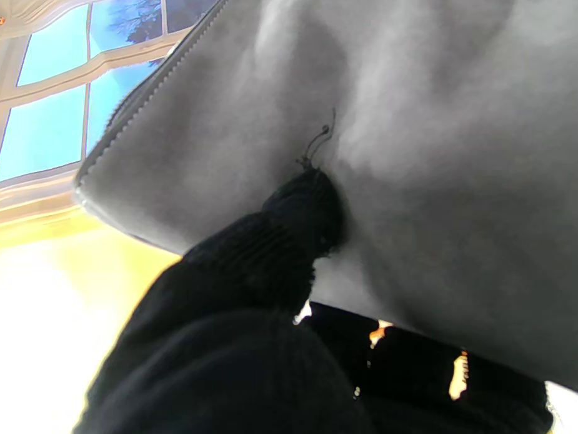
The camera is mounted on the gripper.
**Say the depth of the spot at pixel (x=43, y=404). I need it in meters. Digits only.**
0.534

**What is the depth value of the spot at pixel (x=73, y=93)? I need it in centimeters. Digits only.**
79.4

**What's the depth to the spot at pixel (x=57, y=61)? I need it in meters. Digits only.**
0.848

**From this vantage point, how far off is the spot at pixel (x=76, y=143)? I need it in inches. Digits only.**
28.8

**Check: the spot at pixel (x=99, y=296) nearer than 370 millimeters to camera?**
no

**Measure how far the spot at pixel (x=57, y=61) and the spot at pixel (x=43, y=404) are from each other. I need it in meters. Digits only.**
0.776

